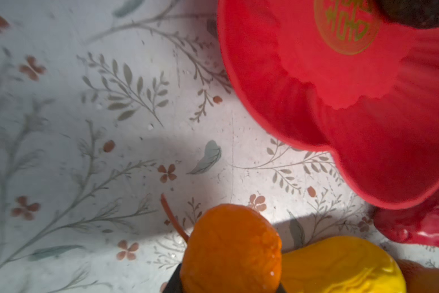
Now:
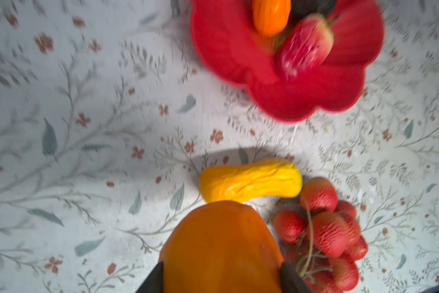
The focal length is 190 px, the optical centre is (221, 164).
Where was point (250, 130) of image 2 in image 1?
[309, 188]
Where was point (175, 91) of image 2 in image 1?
[186, 137]
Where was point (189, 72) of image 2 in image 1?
[209, 101]
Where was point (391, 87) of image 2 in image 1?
out of view
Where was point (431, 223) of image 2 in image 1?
out of view
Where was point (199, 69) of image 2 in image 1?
[225, 94]
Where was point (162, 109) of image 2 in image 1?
[165, 171]
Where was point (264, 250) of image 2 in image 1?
moved
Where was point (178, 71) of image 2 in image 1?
[189, 100]
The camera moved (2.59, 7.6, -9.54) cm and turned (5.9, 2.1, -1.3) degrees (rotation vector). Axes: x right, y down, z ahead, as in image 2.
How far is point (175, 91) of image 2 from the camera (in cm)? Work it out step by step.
Match in image 1: (186, 137)
Lens distortion: small, but non-square pixels can throw off triangulation
Depth by eye ≈ 22.4 cm
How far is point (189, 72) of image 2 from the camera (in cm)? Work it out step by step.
Match in image 1: (209, 101)
Lens distortion: small, but non-square pixels can throw off triangulation
Depth by eye ≈ 22.8 cm
